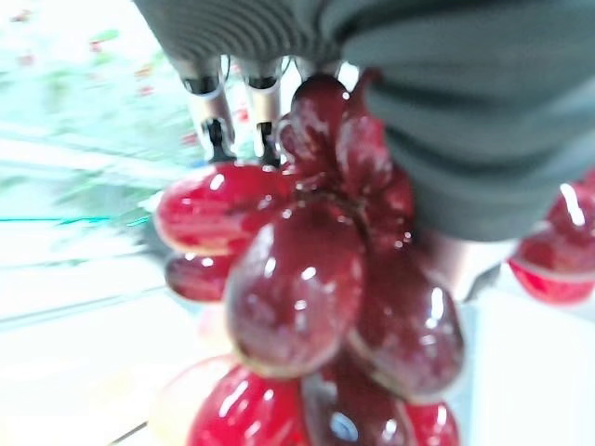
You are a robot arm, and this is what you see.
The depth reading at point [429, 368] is 6.3 centimeters.
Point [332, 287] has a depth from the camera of 6.5 centimeters.
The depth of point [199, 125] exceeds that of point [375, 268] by 5.7 centimeters.
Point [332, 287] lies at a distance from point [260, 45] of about 6.1 centimeters.
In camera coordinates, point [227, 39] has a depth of 7.2 centimeters.
